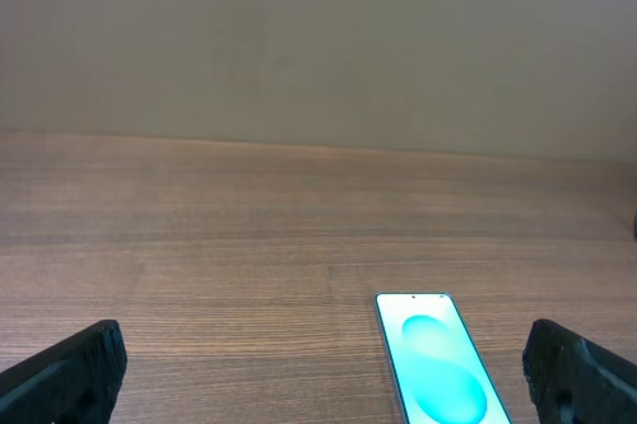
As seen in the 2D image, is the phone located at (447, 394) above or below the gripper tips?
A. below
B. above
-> A.
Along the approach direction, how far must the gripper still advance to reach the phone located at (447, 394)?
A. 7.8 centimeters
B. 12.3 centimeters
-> B.
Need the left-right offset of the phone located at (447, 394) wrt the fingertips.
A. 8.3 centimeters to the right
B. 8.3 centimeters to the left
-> A.
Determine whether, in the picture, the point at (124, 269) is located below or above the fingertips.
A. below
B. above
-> B.
